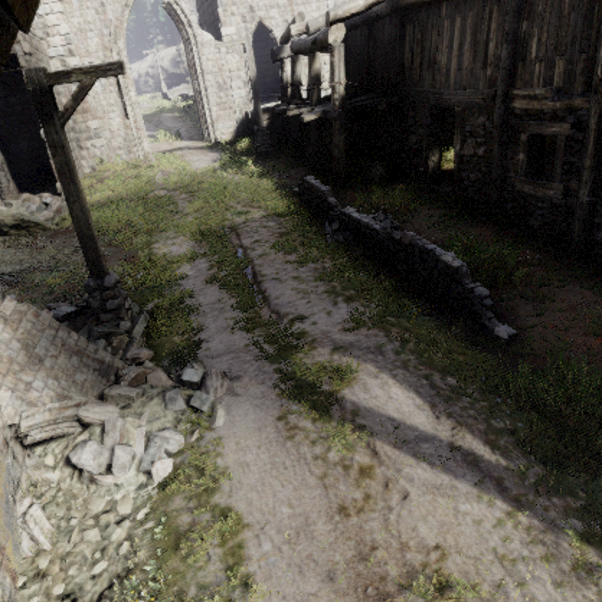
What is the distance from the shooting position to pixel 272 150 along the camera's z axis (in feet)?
67.5

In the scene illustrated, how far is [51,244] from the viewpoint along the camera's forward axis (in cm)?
1391

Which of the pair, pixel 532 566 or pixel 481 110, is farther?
pixel 481 110

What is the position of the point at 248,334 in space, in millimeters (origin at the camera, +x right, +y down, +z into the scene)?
(-975, 594, 8106)

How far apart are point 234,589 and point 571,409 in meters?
4.20

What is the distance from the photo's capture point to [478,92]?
37.4 ft

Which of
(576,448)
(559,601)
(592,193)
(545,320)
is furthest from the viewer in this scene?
(592,193)

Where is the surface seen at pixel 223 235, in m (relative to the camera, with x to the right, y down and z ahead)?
(-2.20, -1.82, 12.59)

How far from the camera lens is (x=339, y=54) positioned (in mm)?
13662

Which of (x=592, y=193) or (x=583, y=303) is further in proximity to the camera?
(x=592, y=193)

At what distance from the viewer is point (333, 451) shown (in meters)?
5.64

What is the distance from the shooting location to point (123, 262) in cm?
1197

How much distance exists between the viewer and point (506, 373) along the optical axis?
687 centimetres

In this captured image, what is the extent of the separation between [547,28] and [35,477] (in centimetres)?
1162

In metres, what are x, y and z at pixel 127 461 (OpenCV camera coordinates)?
(-2.21, 2.02, 5.61)

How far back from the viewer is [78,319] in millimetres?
8225

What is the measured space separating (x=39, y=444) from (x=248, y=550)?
3608 millimetres

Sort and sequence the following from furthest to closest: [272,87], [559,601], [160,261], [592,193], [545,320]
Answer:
[272,87], [160,261], [592,193], [545,320], [559,601]

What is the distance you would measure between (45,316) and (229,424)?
3252 mm

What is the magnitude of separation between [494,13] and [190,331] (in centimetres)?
954

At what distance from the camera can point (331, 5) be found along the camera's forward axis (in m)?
23.9

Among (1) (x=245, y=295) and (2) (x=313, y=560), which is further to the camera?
(1) (x=245, y=295)

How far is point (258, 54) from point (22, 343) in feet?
90.9
